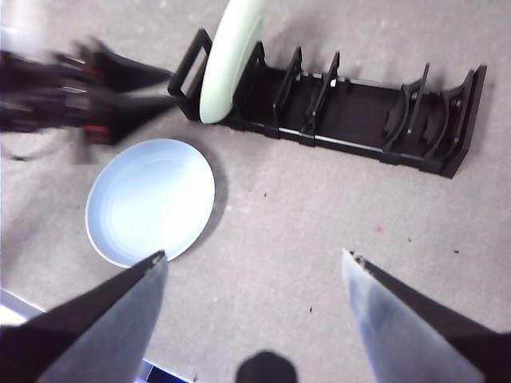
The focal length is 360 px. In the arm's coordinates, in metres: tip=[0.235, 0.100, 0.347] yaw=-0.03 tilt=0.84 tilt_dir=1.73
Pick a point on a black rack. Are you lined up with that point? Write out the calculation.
Black rack: pixel (409, 125)
Spot straight below the gripper: (314, 331)
Error right in the image ≈ 0.132 m
Error up in the image ≈ 0.236 m
Image right, in the arm's axes = (cos(yaw), sin(yaw)) = (cos(-0.03), sin(-0.03)) = (1.000, -0.030)
Image up, in the arm's axes = (-sin(yaw), cos(yaw)) = (0.030, 1.000)
Move = error right × image right + error up × image up = 0.132 × (1.000, -0.030) + 0.236 × (0.030, 1.000) = (0.139, 0.232) m
Goal = tip + move = (0.235, 0.100) + (0.139, 0.232) = (0.374, 0.332) m
Distance to move = √(0.139² + 0.232²) = 0.270 m
Lined up (within 0.02 m)? 0.270 ≥ 0.02, so no
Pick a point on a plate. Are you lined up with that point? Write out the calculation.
Plate: pixel (149, 201)
Spot straight below the gripper: (314, 331)
Error right in the image ≈ -0.238 m
Error up in the image ≈ 0.184 m
Image right, in the arm's axes = (cos(yaw), sin(yaw)) = (cos(-0.03), sin(-0.03)) = (1.000, -0.030)
Image up, in the arm's axes = (-sin(yaw), cos(yaw)) = (0.030, 1.000)
Move = error right × image right + error up × image up = -0.238 × (1.000, -0.030) + 0.184 × (0.030, 1.000) = (-0.232, 0.191) m
Goal = tip + move = (0.235, 0.100) + (-0.232, 0.191) = (0.003, 0.291) m
Distance to move = √((-0.232)² + 0.191²) = 0.301 m
Lined up (within 0.02 m)? 0.301 ≥ 0.02, so no
